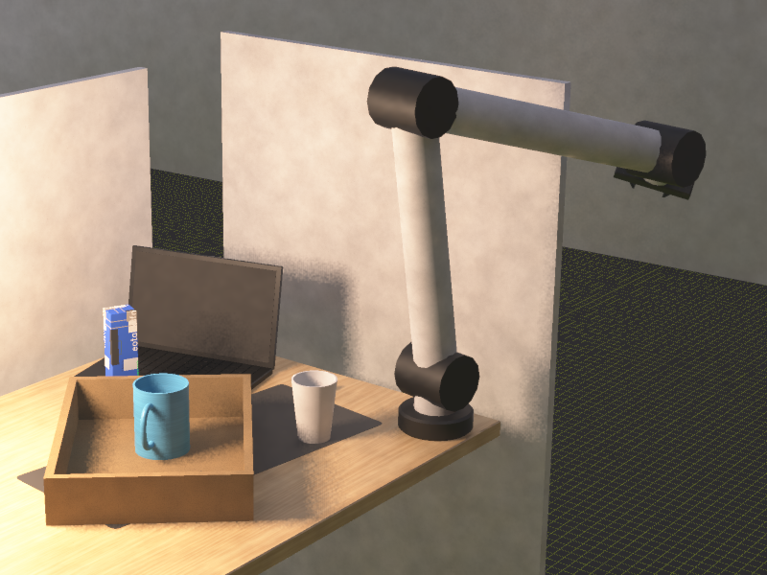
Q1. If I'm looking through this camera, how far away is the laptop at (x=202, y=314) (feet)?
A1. 9.9ft

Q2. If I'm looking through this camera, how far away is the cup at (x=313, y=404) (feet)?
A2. 8.7ft

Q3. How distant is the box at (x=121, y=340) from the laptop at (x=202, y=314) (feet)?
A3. 0.9ft

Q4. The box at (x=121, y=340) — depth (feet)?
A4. 9.1ft

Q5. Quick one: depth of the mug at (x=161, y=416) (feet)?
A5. 8.5ft

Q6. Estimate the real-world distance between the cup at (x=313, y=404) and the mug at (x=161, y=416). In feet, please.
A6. 0.8ft

